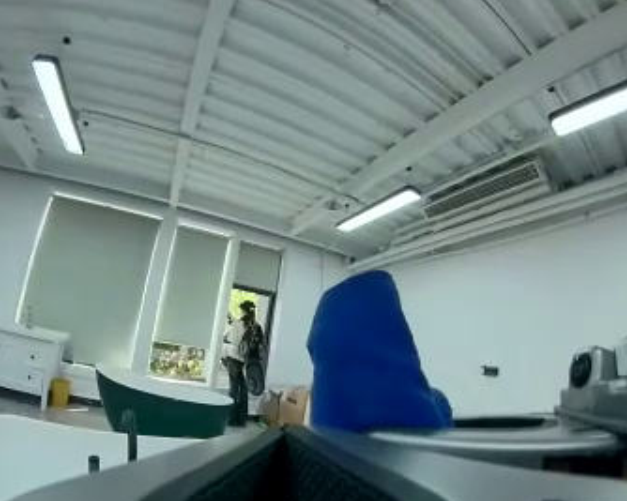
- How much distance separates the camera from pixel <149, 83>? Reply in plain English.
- Maybe 1.94 meters.
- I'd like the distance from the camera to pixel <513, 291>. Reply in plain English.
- Pixel <513, 291> sits about 2.87 meters away.
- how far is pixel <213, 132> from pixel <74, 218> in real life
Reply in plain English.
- About 2.23 meters apart.
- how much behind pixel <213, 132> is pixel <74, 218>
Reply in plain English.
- Looks like 0.40 meters.
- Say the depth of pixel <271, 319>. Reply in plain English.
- Its depth is about 4.05 meters.
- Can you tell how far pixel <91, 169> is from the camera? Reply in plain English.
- 2.94 meters from the camera.
